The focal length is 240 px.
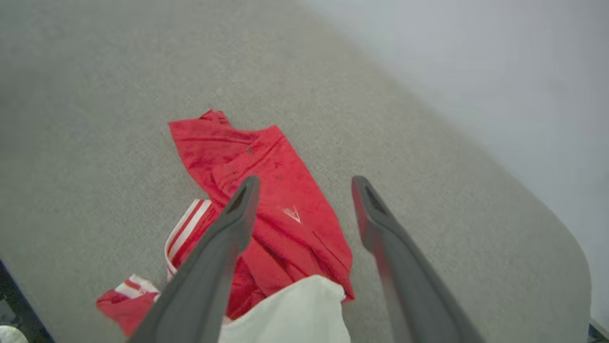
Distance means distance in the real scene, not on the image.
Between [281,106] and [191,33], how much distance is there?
16.6cm

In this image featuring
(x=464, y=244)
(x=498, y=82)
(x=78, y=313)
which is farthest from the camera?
(x=498, y=82)

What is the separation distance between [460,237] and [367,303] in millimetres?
145

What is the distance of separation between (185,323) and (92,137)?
27.2 centimetres

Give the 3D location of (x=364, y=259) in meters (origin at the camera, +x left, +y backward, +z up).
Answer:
(-0.063, -0.236, -0.093)

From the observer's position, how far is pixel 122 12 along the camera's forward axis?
304 mm

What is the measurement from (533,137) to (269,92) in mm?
526

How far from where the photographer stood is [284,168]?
0.801 ft

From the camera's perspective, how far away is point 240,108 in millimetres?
276

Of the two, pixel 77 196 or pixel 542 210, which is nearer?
pixel 77 196

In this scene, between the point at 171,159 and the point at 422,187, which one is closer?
the point at 171,159

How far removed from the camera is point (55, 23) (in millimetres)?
281

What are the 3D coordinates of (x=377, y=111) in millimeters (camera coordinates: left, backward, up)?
(-104, -326, 80)

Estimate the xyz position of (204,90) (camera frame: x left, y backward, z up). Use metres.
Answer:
(0.117, -0.276, 0.093)

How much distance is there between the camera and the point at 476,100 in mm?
474

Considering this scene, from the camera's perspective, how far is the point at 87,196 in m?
0.22

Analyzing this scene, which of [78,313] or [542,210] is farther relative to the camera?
[542,210]

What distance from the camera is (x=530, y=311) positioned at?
0.26m

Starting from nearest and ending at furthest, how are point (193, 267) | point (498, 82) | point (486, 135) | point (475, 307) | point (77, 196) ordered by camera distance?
point (193, 267) → point (77, 196) → point (475, 307) → point (498, 82) → point (486, 135)

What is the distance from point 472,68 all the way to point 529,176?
0.910 ft

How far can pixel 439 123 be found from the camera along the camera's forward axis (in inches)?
13.98

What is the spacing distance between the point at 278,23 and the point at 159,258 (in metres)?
0.36

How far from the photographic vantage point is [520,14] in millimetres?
350
